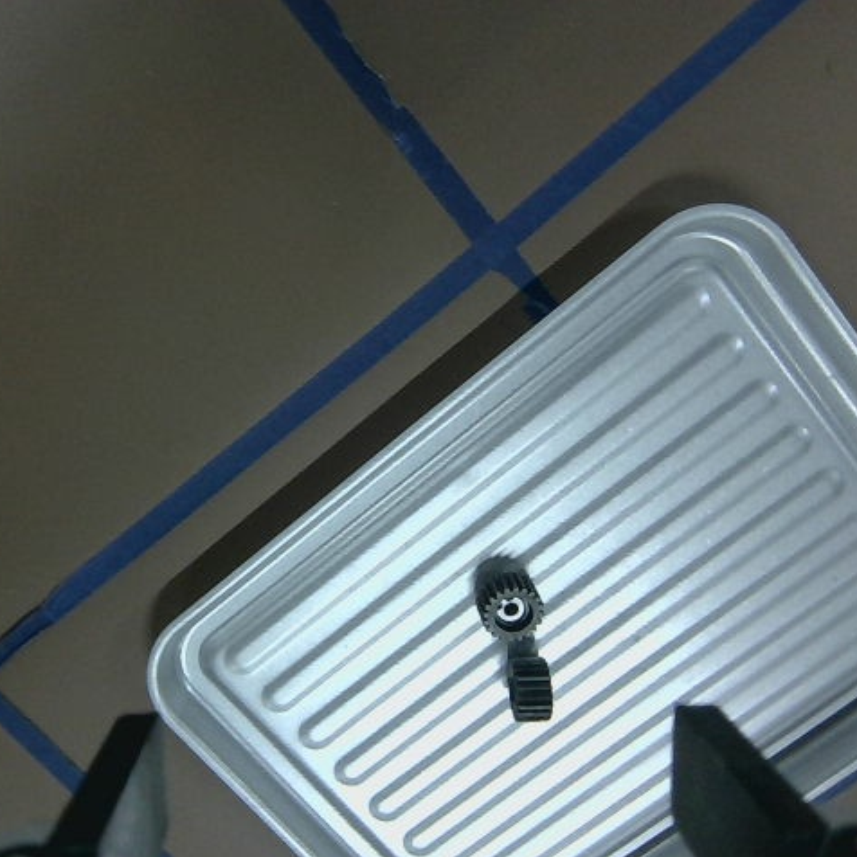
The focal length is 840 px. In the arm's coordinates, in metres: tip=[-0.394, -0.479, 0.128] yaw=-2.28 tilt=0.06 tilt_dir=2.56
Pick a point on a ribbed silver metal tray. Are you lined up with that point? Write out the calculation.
Ribbed silver metal tray: at (694, 456)
Going straight down, the gripper lands at: (383, 529)
Offset right in the picture ≈ 0.106 m
Offset up in the picture ≈ 0.024 m
Picture right, in the arm's axes = (cos(yaw), sin(yaw)) = (cos(-2.28), sin(-2.28)) = (-0.651, -0.759)
Picture up, in the arm's axes = (-sin(yaw), cos(yaw)) = (0.759, -0.651)
Move = offset right * picture right + offset up * picture up = 0.106 * (-0.651, -0.759) + 0.024 * (0.759, -0.651) = (-0.051, -0.096) m
Goal = tip + move = (-0.394, -0.479) + (-0.051, -0.096) = (-0.445, -0.575) m
Length of the move = sqrt((-0.051)^2 + (-0.096)^2) = 0.109 m
Lined up (within 0.02 m)? 0.109 >= 0.02, so no
